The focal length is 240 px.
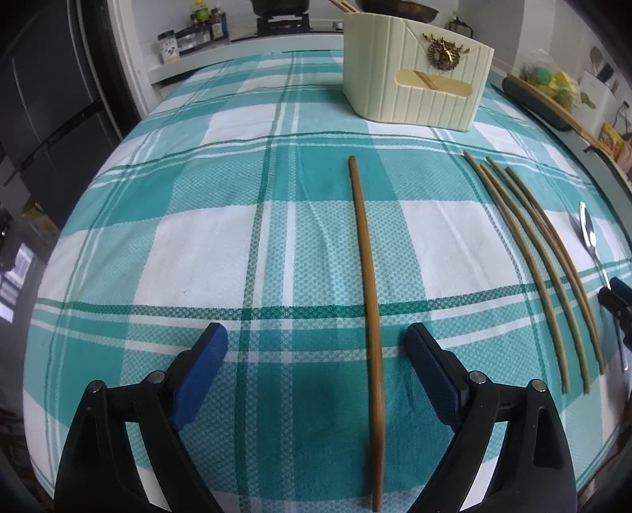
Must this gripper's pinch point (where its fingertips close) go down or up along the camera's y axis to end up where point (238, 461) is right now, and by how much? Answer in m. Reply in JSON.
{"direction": "down", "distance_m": 0.054}

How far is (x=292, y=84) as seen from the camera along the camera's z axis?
29.6cm

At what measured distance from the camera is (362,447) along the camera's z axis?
8.2 centimetres

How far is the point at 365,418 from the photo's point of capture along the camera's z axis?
3.52 inches

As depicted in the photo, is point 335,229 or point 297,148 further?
point 297,148

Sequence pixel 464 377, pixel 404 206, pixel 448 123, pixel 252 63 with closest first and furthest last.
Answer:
1. pixel 464 377
2. pixel 404 206
3. pixel 448 123
4. pixel 252 63

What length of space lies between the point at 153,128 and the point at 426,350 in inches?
15.53

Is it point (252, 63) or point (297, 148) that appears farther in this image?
point (252, 63)

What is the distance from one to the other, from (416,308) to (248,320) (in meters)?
0.085

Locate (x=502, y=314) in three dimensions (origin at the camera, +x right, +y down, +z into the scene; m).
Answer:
(0.111, 0.031, 0.109)

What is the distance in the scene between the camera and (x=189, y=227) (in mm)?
149

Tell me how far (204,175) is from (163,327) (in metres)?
0.126

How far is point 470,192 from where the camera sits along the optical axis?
163mm

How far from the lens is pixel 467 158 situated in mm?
188

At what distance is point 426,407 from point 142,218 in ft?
0.736

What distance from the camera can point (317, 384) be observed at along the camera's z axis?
0.099 metres

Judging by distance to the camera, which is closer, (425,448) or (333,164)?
(425,448)

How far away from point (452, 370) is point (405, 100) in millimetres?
244

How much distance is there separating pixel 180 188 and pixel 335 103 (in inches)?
7.98

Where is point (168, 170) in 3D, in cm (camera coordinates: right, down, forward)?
(-13.7, -8.6, 18.8)

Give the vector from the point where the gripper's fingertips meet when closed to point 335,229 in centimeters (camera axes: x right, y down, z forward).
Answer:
(1.3, -5.4, 1.4)

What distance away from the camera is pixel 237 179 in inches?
6.84

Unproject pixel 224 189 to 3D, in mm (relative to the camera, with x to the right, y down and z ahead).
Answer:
(-67, -54, 169)

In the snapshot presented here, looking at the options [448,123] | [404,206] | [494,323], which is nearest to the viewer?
[494,323]

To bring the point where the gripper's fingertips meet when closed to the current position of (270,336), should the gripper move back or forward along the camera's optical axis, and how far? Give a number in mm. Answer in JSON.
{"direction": "back", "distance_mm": 20}

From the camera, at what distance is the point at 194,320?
0.378ft

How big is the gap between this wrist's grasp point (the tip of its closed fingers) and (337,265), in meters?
0.035
